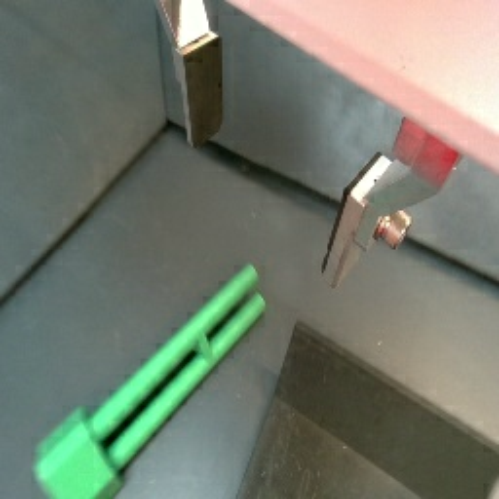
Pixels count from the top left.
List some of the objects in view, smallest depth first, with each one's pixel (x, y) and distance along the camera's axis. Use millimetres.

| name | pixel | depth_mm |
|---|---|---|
| green plastic part | [84, 457] | 158 |
| dark gray tray | [336, 425] | 187 |

